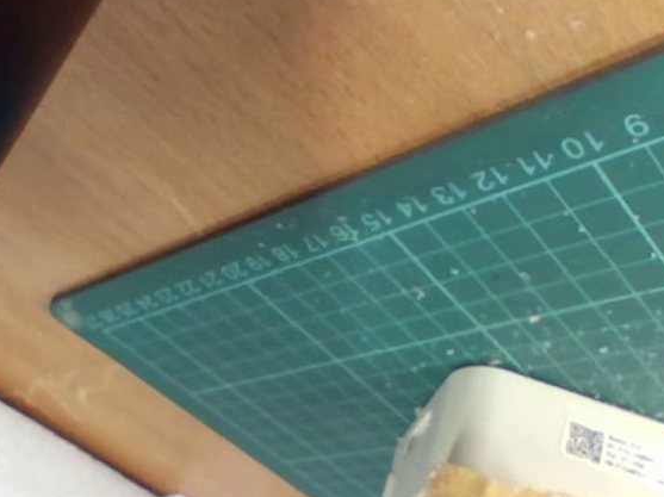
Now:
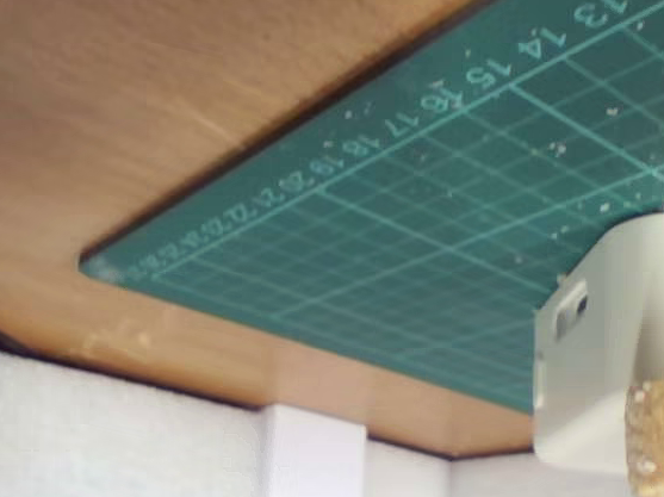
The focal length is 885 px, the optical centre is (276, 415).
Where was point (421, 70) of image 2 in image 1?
[332, 205]
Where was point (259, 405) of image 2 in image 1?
[163, 492]
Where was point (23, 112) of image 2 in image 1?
[48, 164]
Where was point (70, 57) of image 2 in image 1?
[96, 132]
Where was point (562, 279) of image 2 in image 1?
[418, 411]
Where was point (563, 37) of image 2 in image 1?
[425, 206]
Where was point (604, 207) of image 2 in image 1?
[450, 352]
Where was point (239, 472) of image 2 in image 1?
out of view
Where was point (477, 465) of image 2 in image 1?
out of view
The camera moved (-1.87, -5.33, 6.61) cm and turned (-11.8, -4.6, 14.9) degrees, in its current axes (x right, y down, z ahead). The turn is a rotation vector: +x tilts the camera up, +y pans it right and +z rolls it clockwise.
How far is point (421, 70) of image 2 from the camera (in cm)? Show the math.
Match in image 1: (332, 205)
Lens distortion: small
Corrected for the turn = (332, 205) rotated by (11.8, 4.6, -14.9) degrees = (325, -18)
Shift in x = 325 − 421 = -96 px
Pixels from centre = 325 − 276 = 49 px
Depth = (focal length × move right − pixels from centre × move ahead) ÷ shift = (885 × (-1.87) − 49 × 6.61) ÷ (-96) = (-1654.95 − 323.89) ÷ (-96) = -1978.84 ÷ (-96) = 20.6 cm
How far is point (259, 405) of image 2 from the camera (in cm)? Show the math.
Match in image 1: (163, 492)
Lens distortion: small
Corrected for the turn = (163, 492) rotated by (11.8, 4.6, -14.9) degrees = (234, 328)
Shift in y = 328 − 405 = -77 px
Pixels from centre = 328 − 415 = -87 px
Depth = (focal length × move down − pixels from centre × move ahead) ÷ shift = (885 × (-5.33) − (-87) × 6.61) ÷ (-77) = (-4717.05 − (-575.07)) ÷ (-77) = -4141.98 ÷ (-77) = 53.8 cm
